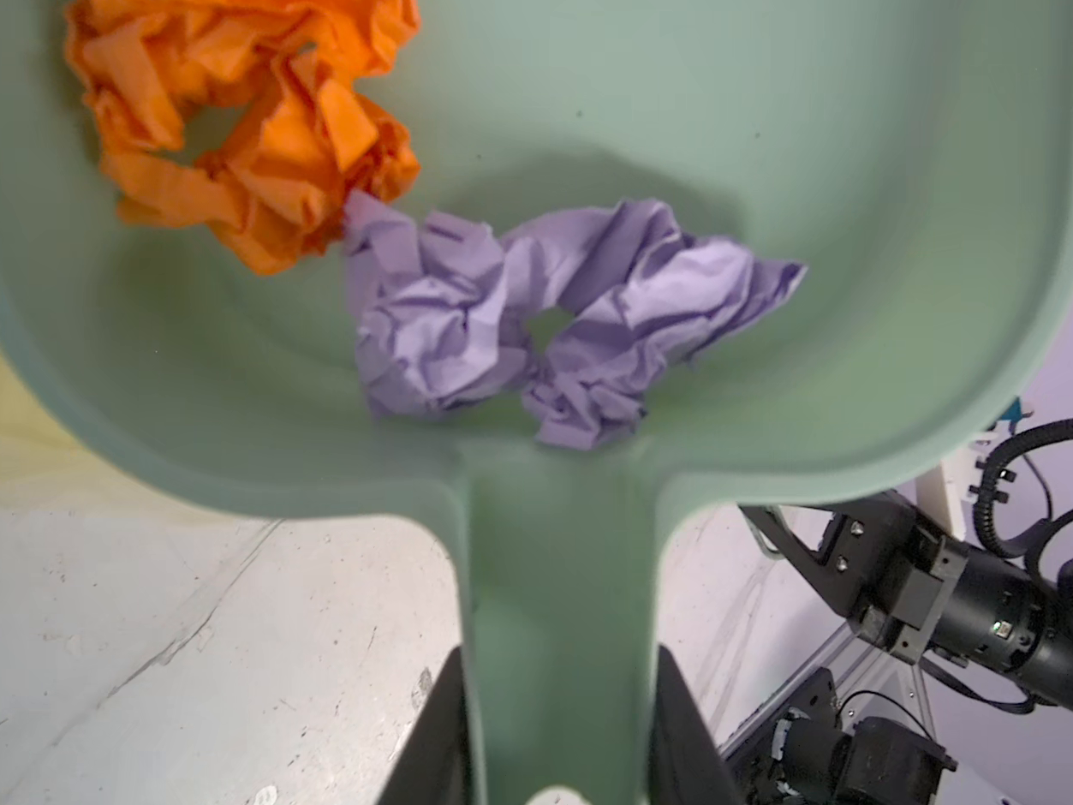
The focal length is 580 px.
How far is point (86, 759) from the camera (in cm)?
28.2
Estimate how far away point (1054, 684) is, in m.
0.301
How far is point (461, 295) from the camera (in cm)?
8.0
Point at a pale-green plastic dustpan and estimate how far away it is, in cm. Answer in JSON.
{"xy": [791, 41], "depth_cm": 9.1}
